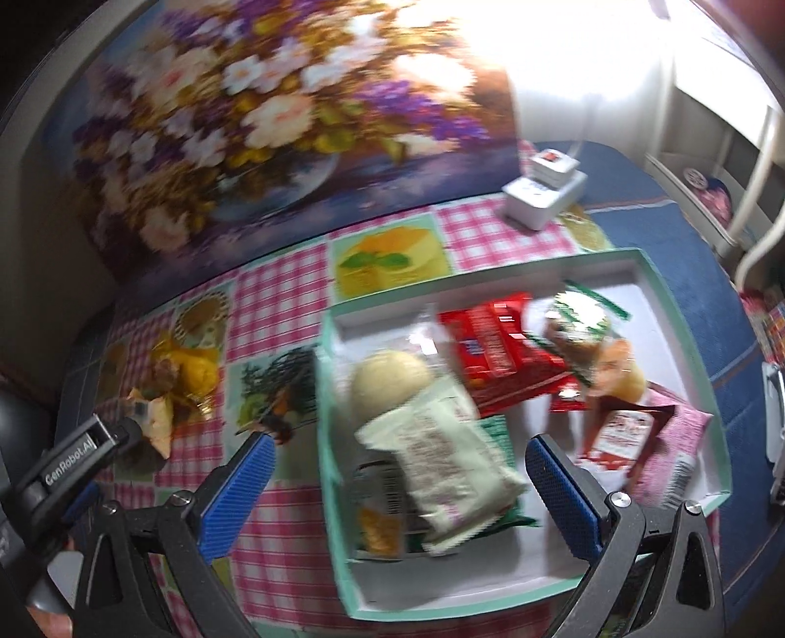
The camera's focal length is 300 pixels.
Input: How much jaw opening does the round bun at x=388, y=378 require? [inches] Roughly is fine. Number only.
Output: 2
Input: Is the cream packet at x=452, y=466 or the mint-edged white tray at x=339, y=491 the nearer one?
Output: cream packet
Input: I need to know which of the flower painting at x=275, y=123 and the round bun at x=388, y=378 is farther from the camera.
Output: flower painting
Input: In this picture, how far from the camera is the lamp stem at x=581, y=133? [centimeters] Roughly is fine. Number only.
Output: 33
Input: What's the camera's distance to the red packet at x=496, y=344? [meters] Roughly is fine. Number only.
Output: 0.17
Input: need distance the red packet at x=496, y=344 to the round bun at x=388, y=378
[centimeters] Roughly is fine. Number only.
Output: 7
